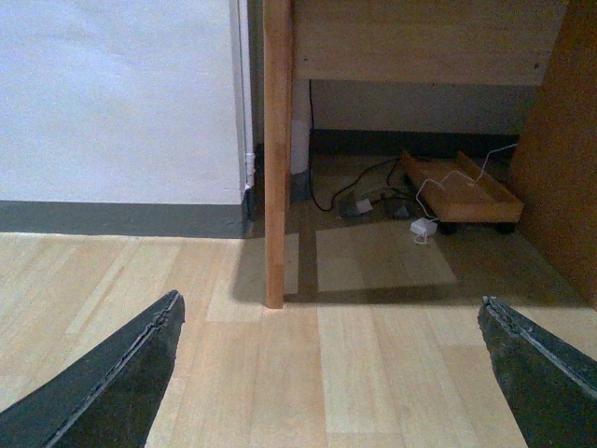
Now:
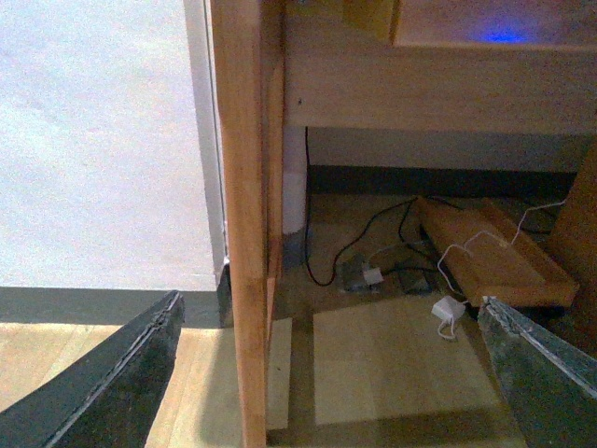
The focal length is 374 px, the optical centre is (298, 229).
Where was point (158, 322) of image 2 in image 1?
on the gripper
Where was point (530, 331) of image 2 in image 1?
on the gripper
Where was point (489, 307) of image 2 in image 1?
on the gripper
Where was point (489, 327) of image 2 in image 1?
on the gripper
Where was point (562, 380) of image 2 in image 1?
on the gripper
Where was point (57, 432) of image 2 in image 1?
on the gripper
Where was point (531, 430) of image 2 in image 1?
on the gripper
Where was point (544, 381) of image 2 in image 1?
on the gripper
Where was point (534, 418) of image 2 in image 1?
on the gripper
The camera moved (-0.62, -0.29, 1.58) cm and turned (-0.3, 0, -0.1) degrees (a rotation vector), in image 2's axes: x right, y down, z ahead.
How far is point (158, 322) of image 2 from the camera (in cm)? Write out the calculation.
In image 1: it moves with the camera, so can't triangulate
Depth by eye ≈ 8.5 cm
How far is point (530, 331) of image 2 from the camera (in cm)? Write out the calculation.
In image 1: it moves with the camera, so can't triangulate
Depth by eye ≈ 8.5 cm
